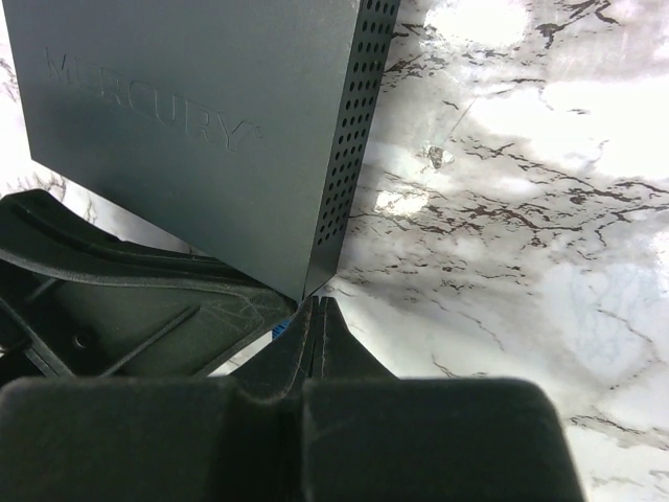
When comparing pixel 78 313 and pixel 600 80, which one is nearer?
pixel 600 80

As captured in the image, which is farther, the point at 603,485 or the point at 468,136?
the point at 603,485

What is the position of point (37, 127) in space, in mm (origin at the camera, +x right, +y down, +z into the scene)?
(-140, -59, 189)

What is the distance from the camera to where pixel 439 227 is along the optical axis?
13.6 cm

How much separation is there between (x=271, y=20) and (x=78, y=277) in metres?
0.109

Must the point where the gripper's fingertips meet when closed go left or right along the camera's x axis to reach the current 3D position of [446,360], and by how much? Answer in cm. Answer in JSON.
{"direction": "right", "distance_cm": 4.7}

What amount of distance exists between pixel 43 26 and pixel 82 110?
0.032 m

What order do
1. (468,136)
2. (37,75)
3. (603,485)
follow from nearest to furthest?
(468,136), (603,485), (37,75)

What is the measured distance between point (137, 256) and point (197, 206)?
1.41 inches

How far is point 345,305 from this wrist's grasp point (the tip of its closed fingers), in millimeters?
22

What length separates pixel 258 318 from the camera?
0.158 metres

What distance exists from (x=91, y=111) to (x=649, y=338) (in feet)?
0.695

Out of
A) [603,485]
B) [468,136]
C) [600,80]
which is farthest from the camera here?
[603,485]

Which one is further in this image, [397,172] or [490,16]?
[397,172]

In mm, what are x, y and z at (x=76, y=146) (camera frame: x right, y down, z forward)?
(-115, -47, 179)

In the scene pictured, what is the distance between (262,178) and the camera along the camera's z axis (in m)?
0.132

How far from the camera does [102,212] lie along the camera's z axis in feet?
0.759

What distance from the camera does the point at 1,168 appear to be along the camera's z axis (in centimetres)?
27.2

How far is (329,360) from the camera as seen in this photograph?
0.088m

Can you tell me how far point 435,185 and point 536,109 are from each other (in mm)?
36

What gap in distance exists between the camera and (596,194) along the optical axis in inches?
4.34

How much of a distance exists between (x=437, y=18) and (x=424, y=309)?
0.094 m

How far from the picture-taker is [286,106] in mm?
117

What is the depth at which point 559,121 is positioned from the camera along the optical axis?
0.108m

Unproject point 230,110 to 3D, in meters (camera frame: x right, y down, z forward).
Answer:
(-0.034, -0.045, 0.128)

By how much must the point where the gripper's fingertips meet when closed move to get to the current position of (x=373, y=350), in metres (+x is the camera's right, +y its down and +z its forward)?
(0.021, 0.021, 0.022)

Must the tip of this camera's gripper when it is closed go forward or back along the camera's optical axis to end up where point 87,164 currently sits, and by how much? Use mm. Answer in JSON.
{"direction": "forward", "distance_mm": 31}
